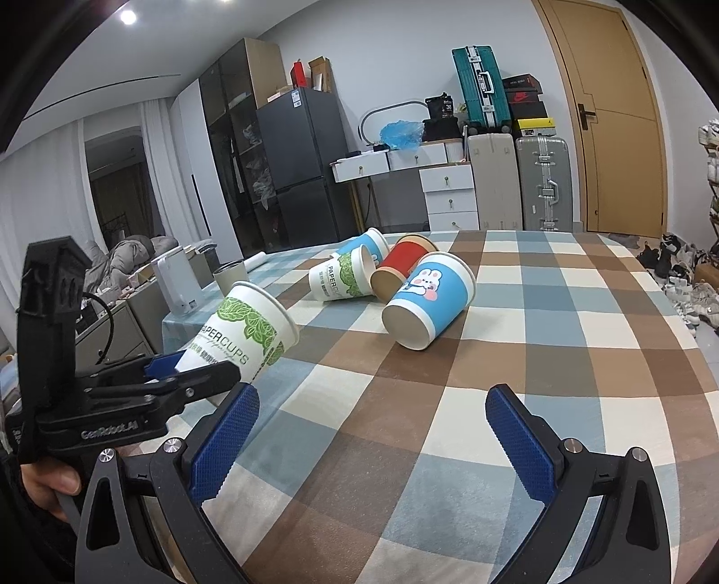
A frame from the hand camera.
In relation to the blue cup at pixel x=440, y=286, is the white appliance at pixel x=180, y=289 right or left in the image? left
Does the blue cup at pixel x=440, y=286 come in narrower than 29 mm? no
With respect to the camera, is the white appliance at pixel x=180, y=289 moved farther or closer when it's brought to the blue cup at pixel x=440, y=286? closer
